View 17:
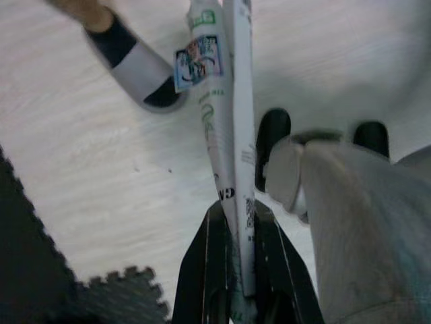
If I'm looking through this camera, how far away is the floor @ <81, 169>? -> 71.3 cm
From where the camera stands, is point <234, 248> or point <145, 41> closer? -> point <234, 248>
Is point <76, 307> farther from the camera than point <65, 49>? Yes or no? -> yes
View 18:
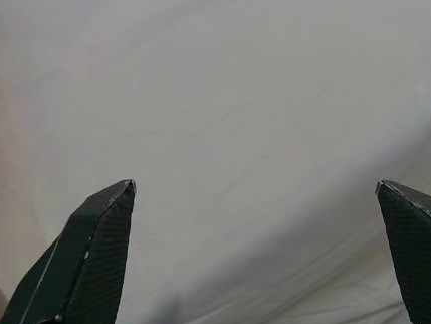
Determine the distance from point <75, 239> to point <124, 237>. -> 2.1 cm
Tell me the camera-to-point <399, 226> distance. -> 10.1 cm
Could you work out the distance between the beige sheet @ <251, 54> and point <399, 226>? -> 22.0 cm
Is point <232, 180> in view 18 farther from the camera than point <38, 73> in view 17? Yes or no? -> no
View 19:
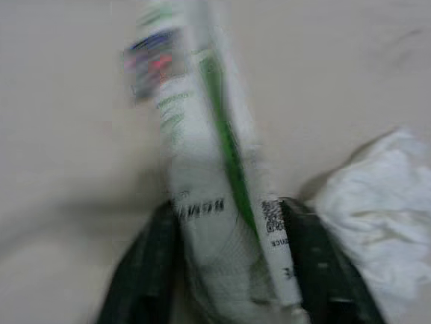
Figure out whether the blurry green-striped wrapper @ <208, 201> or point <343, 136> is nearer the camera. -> the blurry green-striped wrapper @ <208, 201>
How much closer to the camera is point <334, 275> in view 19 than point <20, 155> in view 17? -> 64.7 cm
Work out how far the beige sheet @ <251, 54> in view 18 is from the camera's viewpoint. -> 29.8 cm
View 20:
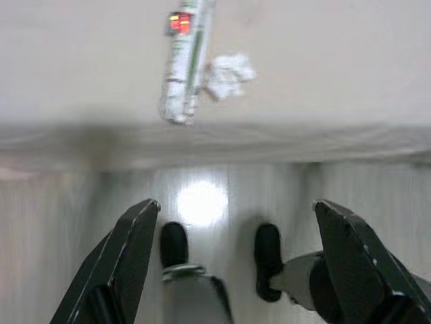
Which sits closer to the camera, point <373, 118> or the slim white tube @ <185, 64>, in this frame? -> the slim white tube @ <185, 64>
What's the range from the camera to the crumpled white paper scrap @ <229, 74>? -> 27.5 cm
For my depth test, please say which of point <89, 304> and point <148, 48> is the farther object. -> point <148, 48>
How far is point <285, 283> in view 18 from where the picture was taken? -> 26.8 cm
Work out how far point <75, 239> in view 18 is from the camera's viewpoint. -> 8.3 cm
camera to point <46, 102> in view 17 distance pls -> 68.1 cm
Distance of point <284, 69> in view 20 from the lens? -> 29.3 cm
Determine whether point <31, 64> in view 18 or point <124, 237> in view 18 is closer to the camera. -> point <124, 237> in view 18
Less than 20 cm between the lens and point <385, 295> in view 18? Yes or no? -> no
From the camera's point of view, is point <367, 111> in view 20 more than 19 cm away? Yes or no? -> yes
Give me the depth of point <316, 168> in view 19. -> 11.0 cm
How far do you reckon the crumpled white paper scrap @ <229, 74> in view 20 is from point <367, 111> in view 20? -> 17.4 cm
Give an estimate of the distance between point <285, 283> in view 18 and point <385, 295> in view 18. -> 14.7 cm
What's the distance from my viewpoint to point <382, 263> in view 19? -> 9.7 cm
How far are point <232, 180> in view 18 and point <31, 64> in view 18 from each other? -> 24.9 cm
